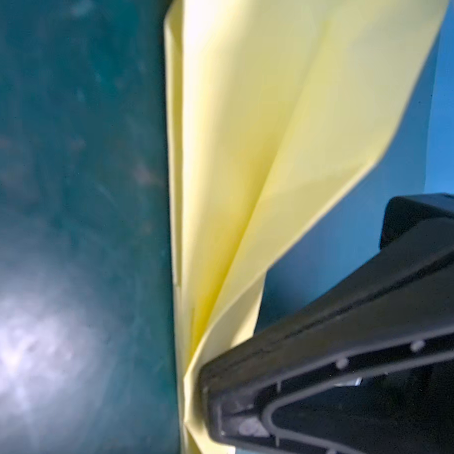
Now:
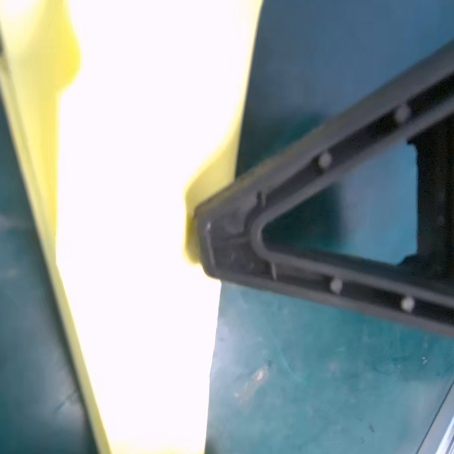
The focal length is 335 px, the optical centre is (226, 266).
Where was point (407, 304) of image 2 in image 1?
moved
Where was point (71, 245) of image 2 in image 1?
[191, 191]
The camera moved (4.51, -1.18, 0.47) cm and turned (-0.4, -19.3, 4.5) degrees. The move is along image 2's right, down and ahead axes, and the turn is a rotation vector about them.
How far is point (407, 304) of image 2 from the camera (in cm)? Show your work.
Match in image 1: it moved, so can't triangulate
Estimated depth ≈ 7.2 cm
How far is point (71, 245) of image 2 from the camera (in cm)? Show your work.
Match in image 1: (191, 191)
Lens distortion: small, but non-square pixels can throw off triangulation
Estimated depth ≈ 6.5 cm
